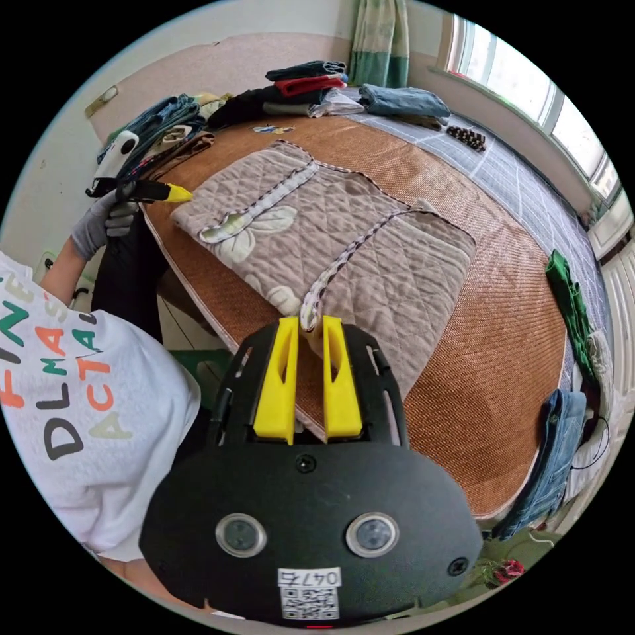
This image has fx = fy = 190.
- estimated 3D distance, the surface at column 340, row 434 to the patterned pillowcase at column 344, row 245 (centimetres): 23.1
- the patterned pillowcase at column 344, row 245 depth estimate (centimetres): 23.8
- camera depth of the surface at column 467, row 337 (centimetres): 21.6
- larger camera distance the surface at column 165, row 292 or the surface at column 387, row 234: surface at column 165, row 292
- nearer item, the surface at column 370, row 315 vs the surface at column 340, row 434: surface at column 340, row 434
- the surface at column 464, row 423 z distance from camera (centimetres): 18.6
- the surface at column 403, row 363 z distance from camera (centimetres): 17.6
